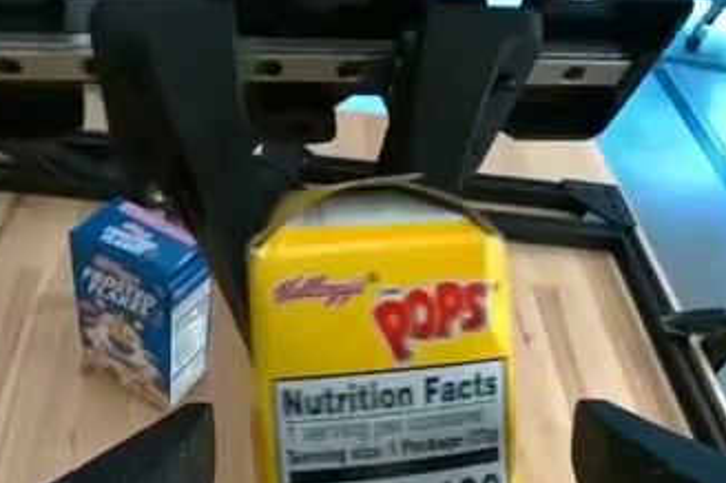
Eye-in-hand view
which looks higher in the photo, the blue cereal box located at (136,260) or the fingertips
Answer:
the blue cereal box located at (136,260)
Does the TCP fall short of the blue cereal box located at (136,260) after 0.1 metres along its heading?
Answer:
yep
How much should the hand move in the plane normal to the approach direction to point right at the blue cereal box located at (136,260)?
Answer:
left 0.122 metres / down 0.061 metres
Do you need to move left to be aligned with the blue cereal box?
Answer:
yep
